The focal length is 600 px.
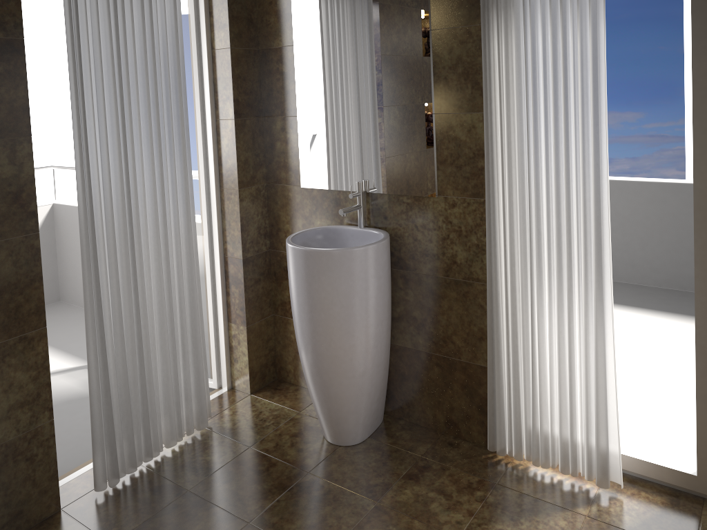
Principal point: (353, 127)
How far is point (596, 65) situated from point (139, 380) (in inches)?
86.9

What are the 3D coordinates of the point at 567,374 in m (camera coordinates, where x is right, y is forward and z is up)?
(0.82, 2.29, -0.94)

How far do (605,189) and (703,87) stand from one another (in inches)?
19.0

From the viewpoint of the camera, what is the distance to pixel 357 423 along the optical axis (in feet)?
8.42

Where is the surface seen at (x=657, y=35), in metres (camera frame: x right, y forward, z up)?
(8.27, 16.23, 2.51)

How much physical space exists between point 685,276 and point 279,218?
3.13 m

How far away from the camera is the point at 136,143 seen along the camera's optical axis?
2.51 m

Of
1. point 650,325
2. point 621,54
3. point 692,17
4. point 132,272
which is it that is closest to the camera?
point 692,17

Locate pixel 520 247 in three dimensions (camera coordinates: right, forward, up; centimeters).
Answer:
(65, 234, -47)

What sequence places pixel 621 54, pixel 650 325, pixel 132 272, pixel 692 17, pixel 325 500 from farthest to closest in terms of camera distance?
1. pixel 621 54
2. pixel 650 325
3. pixel 132 272
4. pixel 325 500
5. pixel 692 17

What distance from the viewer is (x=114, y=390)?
94.4 inches

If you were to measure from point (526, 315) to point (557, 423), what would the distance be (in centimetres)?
44

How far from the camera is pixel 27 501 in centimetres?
217

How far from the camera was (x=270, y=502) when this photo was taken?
7.42 feet

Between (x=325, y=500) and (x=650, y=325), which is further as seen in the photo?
(x=650, y=325)

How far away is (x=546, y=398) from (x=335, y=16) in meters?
1.86

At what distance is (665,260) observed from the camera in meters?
4.43

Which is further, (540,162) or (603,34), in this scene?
(540,162)

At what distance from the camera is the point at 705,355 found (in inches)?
83.7

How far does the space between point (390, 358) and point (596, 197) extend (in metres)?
1.26

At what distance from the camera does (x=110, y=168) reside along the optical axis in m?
2.39

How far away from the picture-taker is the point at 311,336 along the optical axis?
2.50m

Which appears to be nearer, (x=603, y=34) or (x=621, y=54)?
(x=603, y=34)
